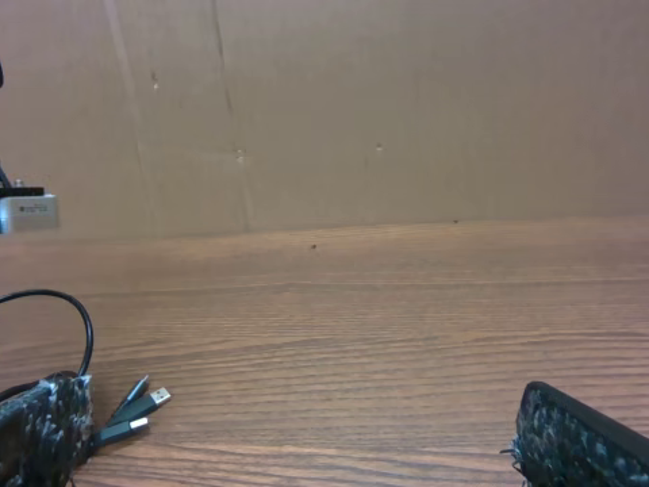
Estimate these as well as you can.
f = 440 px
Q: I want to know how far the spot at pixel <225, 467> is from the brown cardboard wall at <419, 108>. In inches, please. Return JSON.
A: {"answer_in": 18.1}
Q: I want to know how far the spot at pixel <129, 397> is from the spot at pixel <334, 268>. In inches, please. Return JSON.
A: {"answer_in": 10.4}
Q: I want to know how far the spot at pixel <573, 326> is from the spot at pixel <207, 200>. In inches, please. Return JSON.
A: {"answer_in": 19.0}
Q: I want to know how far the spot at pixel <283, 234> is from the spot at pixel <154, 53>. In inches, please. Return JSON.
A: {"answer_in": 11.6}
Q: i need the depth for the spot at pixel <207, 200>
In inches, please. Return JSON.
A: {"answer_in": 25.1}
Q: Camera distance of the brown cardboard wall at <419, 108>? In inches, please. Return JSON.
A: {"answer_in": 22.1}
